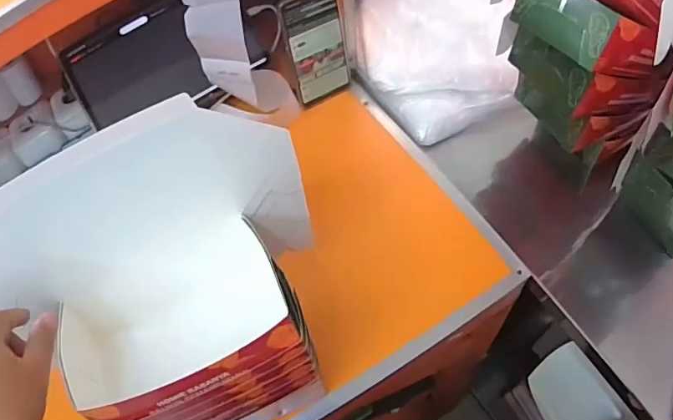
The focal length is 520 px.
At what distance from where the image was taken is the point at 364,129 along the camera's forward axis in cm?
71.7

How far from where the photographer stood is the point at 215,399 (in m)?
0.35

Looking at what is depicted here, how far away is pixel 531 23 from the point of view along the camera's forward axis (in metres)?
0.46

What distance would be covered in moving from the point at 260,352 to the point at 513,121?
52.8cm

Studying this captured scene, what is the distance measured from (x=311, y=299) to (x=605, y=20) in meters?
0.40

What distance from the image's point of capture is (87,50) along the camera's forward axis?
603mm

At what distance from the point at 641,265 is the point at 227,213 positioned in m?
0.51

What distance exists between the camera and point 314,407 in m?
0.48

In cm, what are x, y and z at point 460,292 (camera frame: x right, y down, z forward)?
(15.6, 10.4, 62.9)

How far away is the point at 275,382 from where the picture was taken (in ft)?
1.24

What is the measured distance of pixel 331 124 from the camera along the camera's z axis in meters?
0.69

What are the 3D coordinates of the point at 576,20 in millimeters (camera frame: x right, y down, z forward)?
(212, -171, 401)

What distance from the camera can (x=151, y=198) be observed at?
1.202ft

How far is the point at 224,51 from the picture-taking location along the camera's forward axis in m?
0.55

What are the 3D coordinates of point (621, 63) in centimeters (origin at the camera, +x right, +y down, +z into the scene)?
(26.1, -13.7, 40.9)
